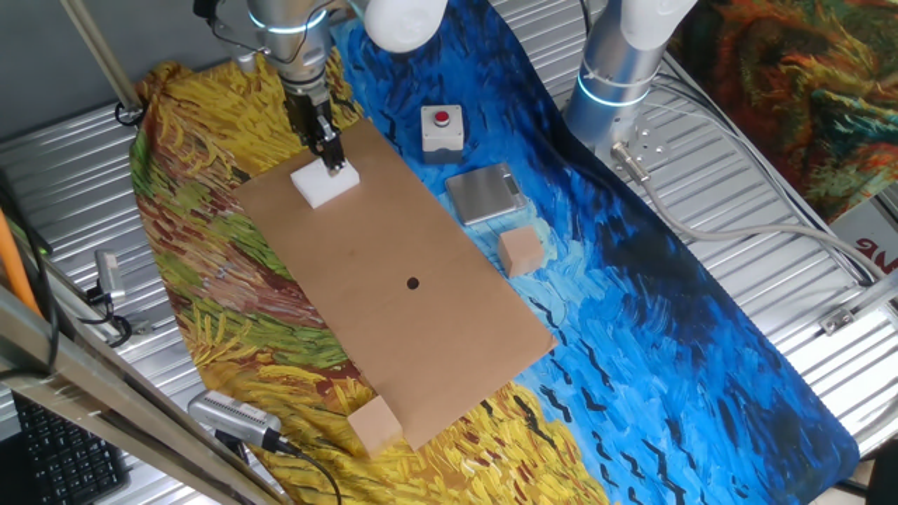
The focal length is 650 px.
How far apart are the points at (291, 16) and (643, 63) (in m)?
0.536
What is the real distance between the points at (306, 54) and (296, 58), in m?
0.014
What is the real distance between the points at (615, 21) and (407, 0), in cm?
36.9
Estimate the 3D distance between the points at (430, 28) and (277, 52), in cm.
22.2
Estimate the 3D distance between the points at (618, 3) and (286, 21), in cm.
46.1
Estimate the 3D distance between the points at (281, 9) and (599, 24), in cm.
48.7
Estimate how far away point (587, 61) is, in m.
1.059
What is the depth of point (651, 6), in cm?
89.4
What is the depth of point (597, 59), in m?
1.031
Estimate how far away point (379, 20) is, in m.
0.746
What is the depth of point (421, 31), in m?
0.779
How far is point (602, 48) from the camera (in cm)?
100.7
